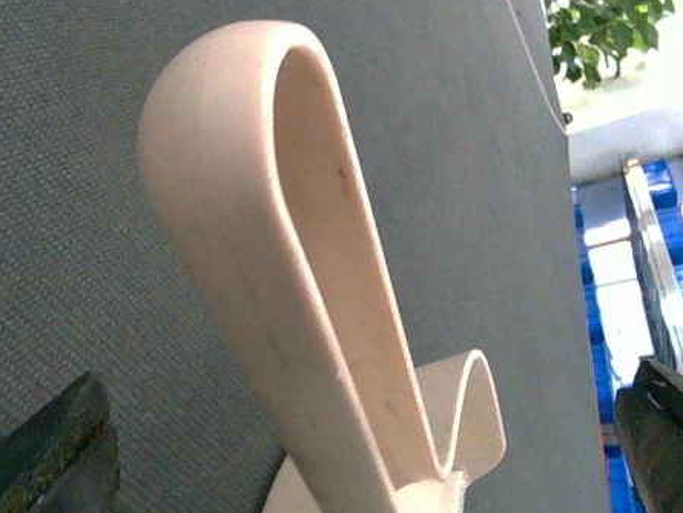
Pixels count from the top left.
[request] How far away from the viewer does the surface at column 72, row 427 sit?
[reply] Approximately 8.6 centimetres
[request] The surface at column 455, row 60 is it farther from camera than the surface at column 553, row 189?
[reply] No
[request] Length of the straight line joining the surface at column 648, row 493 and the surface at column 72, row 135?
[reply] Approximately 15.1 centimetres
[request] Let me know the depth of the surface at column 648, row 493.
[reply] Approximately 10.1 centimetres
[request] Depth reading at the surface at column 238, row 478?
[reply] Approximately 18.8 centimetres
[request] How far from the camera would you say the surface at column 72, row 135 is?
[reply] Approximately 16.0 centimetres
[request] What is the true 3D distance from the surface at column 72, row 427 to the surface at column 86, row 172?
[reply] Approximately 9.3 centimetres
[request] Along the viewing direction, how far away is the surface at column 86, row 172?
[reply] Approximately 16.1 centimetres
